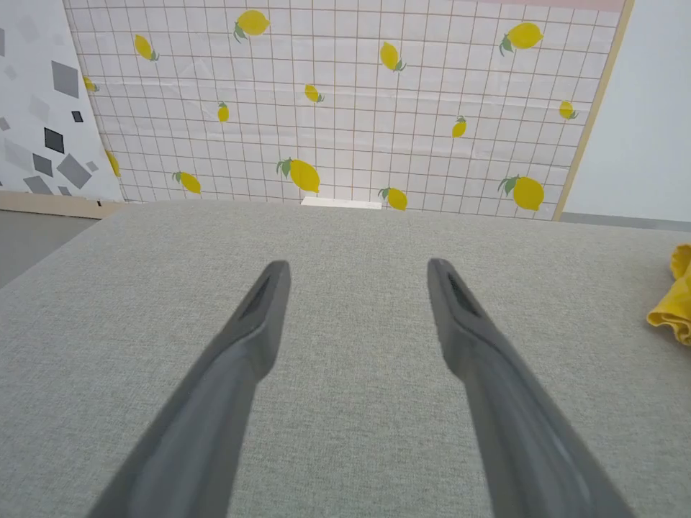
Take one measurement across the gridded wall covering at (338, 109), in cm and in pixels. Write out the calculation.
Real size ≈ 122.4 cm
Endpoints: (94, 109), (589, 109)
Size in the image = 589 - 94 = 495 px
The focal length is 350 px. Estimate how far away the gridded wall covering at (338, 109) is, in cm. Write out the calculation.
Distance = focal length × real size / size in the image = 350 × 122.4 / 495 = 86.5 cm
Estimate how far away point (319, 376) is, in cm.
22.1
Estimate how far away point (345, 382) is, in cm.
21.7
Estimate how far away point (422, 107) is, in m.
0.822
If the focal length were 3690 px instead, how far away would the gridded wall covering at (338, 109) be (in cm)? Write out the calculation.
Distance = focal length × real size / size in the image = 3690 × 122.4 / 495 = 912.4 cm
